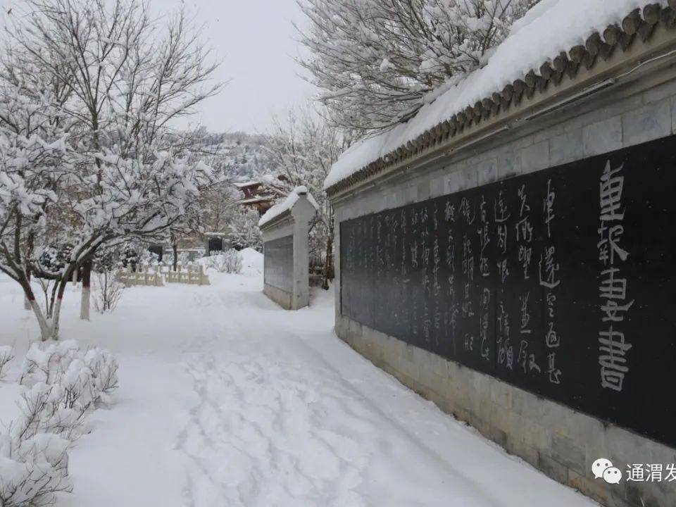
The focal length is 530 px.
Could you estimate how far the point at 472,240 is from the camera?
4.81 m

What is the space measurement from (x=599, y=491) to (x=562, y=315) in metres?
1.10

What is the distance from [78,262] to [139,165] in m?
2.04

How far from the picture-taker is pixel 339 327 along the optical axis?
383 inches

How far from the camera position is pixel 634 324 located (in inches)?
116

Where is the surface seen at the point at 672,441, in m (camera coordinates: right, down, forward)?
(1.75, 0.98, 2.73)

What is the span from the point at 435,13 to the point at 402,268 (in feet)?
9.77

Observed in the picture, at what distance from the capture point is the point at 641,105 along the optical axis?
2984mm

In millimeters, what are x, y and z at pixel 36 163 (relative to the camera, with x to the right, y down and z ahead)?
(-4328, -1299, 7661)

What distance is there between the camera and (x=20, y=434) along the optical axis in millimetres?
3432

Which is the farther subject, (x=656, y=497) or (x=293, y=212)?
(x=293, y=212)

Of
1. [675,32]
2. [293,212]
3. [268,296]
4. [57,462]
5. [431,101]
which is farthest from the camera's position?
[268,296]

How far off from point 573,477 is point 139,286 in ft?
73.4

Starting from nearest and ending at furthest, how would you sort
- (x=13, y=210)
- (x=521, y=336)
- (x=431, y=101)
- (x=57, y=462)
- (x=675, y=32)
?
(x=675, y=32) < (x=57, y=462) < (x=521, y=336) < (x=431, y=101) < (x=13, y=210)

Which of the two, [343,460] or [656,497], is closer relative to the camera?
[656,497]

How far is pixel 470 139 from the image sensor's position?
15.7 ft

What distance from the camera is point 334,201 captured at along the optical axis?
10.1 metres

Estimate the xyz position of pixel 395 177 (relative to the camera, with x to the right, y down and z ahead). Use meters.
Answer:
(0.75, -1.00, 6.90)

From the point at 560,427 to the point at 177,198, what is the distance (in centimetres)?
652

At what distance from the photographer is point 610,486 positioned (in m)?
3.12

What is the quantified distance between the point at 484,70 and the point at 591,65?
1.67 m

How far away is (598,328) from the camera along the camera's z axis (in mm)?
3244
